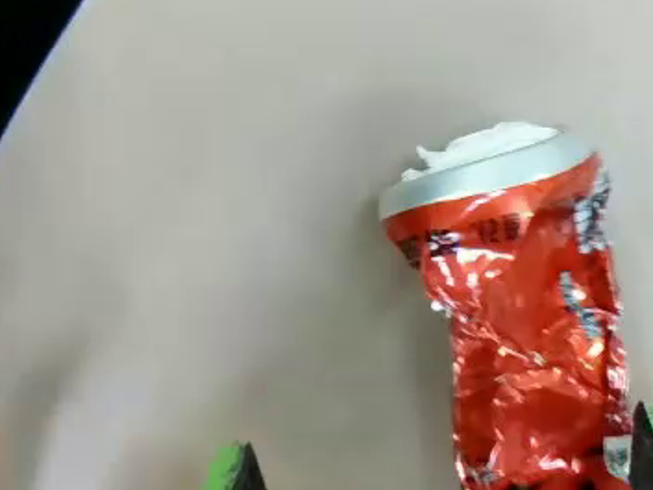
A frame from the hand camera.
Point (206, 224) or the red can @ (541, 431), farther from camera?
That would be point (206, 224).

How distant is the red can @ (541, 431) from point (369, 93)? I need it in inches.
Roughly 3.8 in in a straight line.

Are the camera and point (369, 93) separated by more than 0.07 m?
Yes.

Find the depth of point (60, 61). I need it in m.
Its depth is about 0.188 m.

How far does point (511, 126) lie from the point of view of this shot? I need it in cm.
Somewhere near 14.6 cm.

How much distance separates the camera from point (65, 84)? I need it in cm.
Roughly 18.8 cm from the viewpoint.

